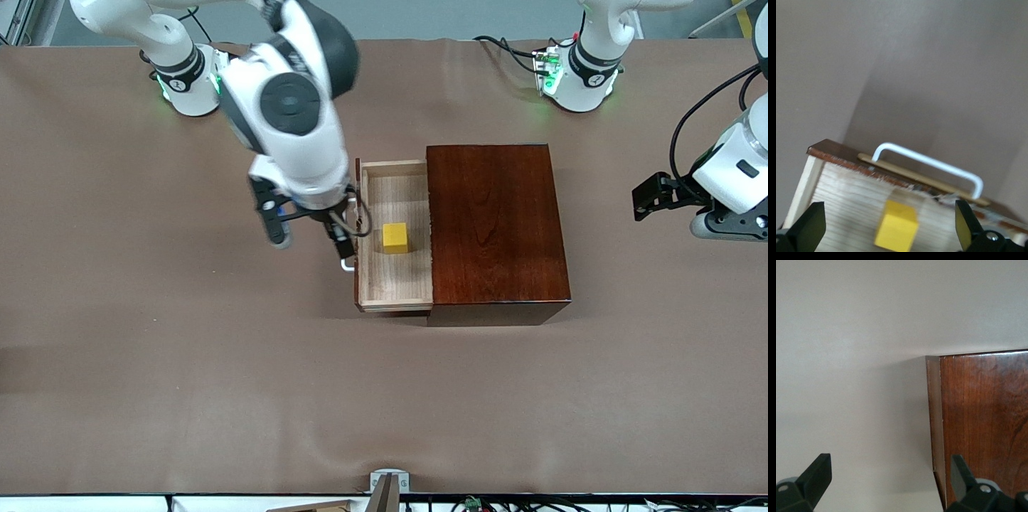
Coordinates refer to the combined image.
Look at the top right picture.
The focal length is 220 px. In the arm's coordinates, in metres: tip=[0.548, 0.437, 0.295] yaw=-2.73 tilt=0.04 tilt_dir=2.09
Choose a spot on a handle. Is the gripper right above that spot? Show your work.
Handle: pixel (930, 161)
Spot straight below the gripper: (896, 149)
Offset right in the picture ≈ 0.048 m
Offset up in the picture ≈ -0.020 m
Picture right, in the arm's axes = (cos(yaw), sin(yaw)) = (cos(-2.73), sin(-2.73)) = (-0.916, -0.400)
Picture up, in the arm's axes = (-sin(yaw), cos(yaw)) = (0.400, -0.916)
Move = offset right × picture right + offset up × picture up = 0.048 × (-0.916, -0.400) + (-0.020) × (0.400, -0.916) = (-0.052, -0.001) m
Goal = tip + move = (0.548, 0.437) + (-0.052, -0.001) = (0.496, 0.436) m
Distance to move = √((-0.052)² + (-0.001)²) = 0.052 m
Lined up (within 0.02 m)? 0.052 ≥ 0.02, so no
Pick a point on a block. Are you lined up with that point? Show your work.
Block: pixel (896, 227)
Spot straight below the gripper: (896, 149)
Offset right in the picture ≈ -0.001 m
Offset up in the picture ≈ -0.099 m
Picture right, in the arm's axes = (cos(yaw), sin(yaw)) = (cos(-2.73), sin(-2.73)) = (-0.916, -0.400)
Picture up, in the arm's axes = (-sin(yaw), cos(yaw)) = (0.400, -0.916)
Move = offset right × picture right + offset up × picture up = -0.001 × (-0.916, -0.400) + (-0.099) × (0.400, -0.916) = (-0.039, 0.091) m
Goal = tip + move = (0.548, 0.437) + (-0.039, 0.091) = (0.509, 0.528) m
Distance to move = √((-0.039)² + 0.091²) = 0.099 m
Lined up (within 0.02 m)? 0.099 ≥ 0.02, so no
